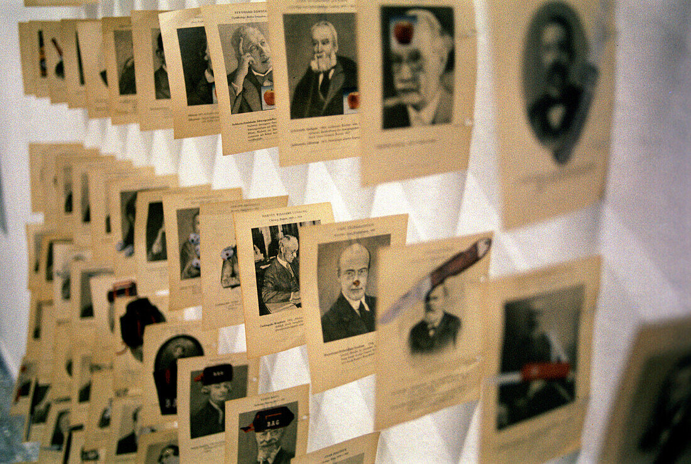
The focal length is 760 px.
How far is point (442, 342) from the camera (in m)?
0.830
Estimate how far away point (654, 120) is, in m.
0.699
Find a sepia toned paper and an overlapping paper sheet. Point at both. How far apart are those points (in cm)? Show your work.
Sepia toned paper: pixel (429, 326), depth ≈ 80.8 cm
Overlapping paper sheet: pixel (343, 296), depth ≈ 96.3 cm
Difference in the image plane ≈ 9.6 cm
Depth difference = 96.3 − 80.8 = 15.5 cm
Straight-line distance = √(difference in the image plane² + depth difference²) = √(9.6² + 15.5²) = 18.2 cm
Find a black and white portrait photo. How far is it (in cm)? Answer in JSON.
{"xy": [537, 348], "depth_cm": 76.4}
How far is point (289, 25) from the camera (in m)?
0.880
